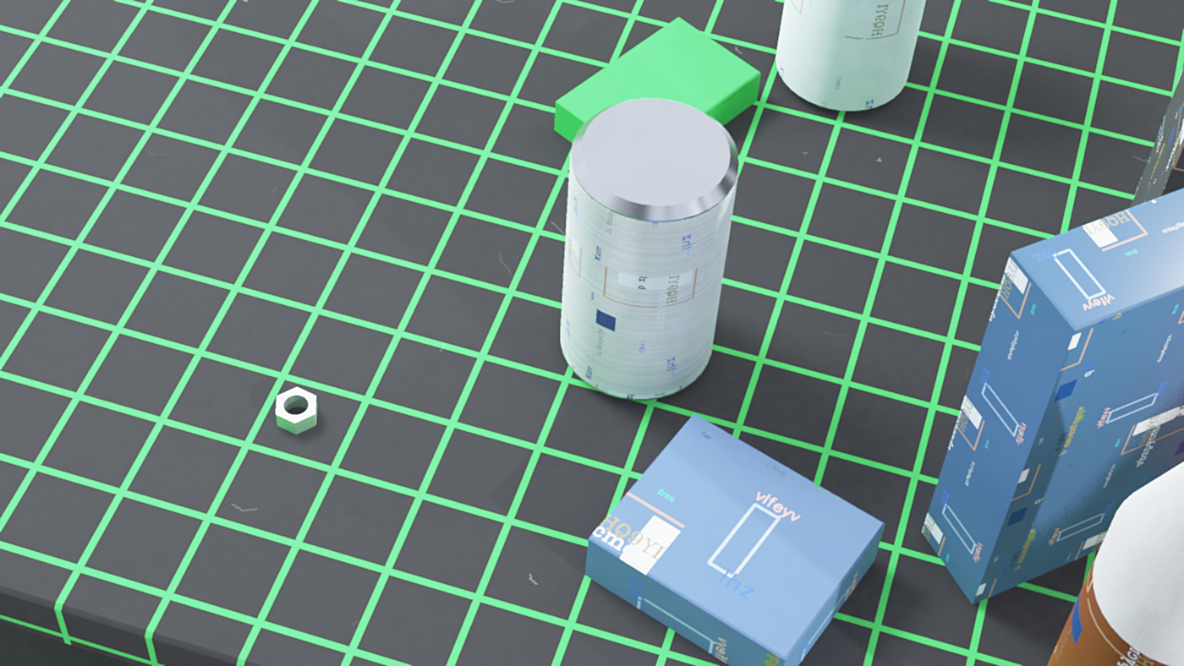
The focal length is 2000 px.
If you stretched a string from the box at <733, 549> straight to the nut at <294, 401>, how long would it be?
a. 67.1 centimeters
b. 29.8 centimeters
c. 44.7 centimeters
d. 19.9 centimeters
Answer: d.
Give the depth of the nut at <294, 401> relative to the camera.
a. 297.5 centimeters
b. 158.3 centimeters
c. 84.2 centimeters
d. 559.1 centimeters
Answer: c.
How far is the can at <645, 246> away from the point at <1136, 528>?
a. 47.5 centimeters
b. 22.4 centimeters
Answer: b.
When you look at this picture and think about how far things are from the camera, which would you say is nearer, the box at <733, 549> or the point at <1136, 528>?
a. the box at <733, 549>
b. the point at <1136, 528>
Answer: b.
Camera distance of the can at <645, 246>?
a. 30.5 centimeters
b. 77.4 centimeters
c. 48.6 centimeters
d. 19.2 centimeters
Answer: b.
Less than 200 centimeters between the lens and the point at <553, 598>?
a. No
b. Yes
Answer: b.
